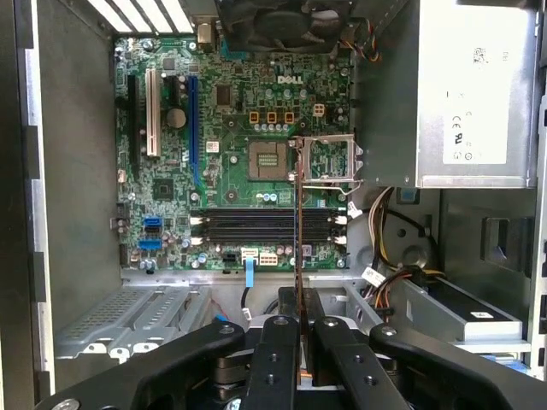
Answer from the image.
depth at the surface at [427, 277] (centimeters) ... 34
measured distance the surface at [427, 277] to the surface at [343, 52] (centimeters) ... 24
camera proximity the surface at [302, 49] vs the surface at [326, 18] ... surface at [326, 18]
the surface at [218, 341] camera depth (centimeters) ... 11
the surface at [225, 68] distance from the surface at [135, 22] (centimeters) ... 9
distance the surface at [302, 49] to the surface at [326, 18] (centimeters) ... 6
